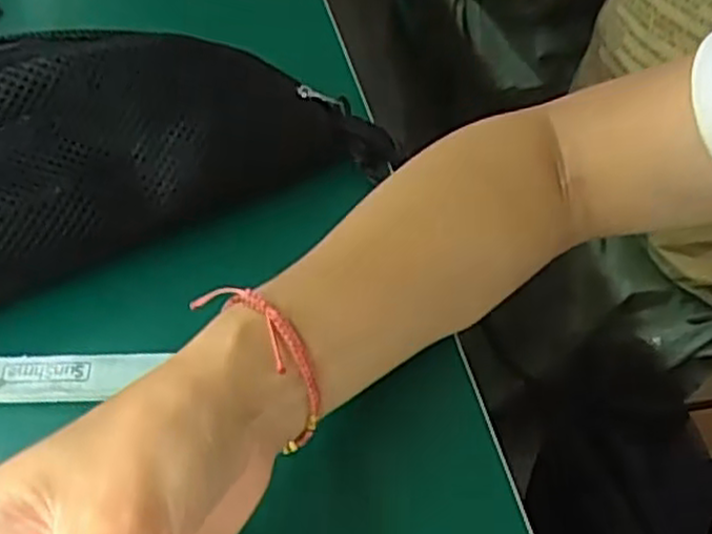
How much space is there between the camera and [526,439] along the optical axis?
989 millimetres

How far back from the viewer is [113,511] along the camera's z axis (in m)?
0.20

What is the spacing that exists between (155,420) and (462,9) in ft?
3.78

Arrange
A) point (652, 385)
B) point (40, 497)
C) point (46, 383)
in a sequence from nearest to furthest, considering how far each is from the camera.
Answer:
point (40, 497) → point (46, 383) → point (652, 385)

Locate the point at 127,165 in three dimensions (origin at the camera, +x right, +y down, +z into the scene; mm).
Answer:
(-104, -46, 347)

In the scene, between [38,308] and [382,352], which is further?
[38,308]

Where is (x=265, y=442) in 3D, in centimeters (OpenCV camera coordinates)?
(-3.0, 5.7, 25.2)

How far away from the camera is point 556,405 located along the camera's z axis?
3.316 feet

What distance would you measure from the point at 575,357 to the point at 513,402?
10.3 cm

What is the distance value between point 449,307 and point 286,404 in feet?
0.31

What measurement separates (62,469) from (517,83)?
116.0 cm

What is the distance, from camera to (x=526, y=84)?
4.178 feet

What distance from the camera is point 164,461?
21.1cm

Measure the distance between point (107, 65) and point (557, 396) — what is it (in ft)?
2.67

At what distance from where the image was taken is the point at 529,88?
1.27 meters

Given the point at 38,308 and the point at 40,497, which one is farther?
the point at 38,308

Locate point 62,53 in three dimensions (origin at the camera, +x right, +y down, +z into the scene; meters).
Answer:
(-0.126, -0.091, 0.325)

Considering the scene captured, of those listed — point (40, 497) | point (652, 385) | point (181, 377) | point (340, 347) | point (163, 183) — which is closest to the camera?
point (40, 497)

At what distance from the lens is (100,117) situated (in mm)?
335

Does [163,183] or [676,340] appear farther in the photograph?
[676,340]

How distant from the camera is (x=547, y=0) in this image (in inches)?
43.61

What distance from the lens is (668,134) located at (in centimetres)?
31.3

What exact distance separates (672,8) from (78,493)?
2.966 ft
